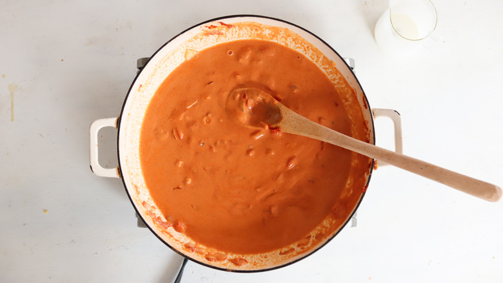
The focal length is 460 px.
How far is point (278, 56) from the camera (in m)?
0.56
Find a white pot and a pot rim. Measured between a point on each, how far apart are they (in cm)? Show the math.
White pot: pixel (159, 75), depth ≈ 55.5 cm
Pot rim: pixel (244, 270), depth ≈ 52.0 cm
Offset across the image ≈ 25.0 cm
Depth offset = 55.5 - 52.0 = 3.5 cm
Total distance = sqrt(offset across the image^2 + depth offset^2) = sqrt(25.0^2 + 3.5^2) = 25.2 cm
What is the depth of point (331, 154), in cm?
55.5
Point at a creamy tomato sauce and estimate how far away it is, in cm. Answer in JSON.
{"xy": [244, 159], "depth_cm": 54.8}
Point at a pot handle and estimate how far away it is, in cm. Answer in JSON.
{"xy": [95, 148], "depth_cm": 52.0}
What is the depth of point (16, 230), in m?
0.59
